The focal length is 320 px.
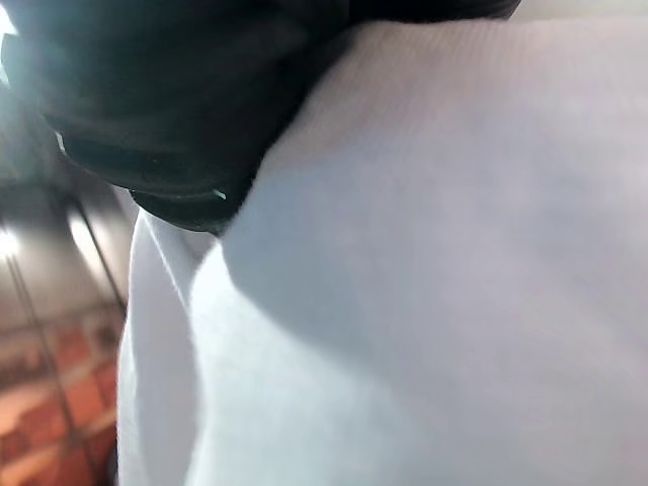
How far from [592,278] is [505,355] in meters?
0.023

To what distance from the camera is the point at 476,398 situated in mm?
63

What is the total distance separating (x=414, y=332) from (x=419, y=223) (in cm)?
2.3

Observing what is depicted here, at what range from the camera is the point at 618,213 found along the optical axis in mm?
63

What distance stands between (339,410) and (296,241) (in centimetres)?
3.9

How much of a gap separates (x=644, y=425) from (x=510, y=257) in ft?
0.120

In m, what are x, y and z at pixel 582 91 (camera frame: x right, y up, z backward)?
(0.057, 0.035, -0.066)

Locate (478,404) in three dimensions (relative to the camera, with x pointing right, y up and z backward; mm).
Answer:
(33, -29, -63)

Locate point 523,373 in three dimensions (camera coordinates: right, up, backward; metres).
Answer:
(0.041, -0.022, -0.061)

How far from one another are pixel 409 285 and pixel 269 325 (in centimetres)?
3.4

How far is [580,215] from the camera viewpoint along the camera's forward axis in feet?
0.209

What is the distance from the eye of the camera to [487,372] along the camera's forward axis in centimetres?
6.3

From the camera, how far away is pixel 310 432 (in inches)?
2.82

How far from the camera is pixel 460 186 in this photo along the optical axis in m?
0.068

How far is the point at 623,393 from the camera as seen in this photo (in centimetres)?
5.8

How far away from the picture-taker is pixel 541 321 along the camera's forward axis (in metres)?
0.062

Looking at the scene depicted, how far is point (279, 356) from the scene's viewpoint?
0.080 meters

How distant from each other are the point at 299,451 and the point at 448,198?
0.211 feet
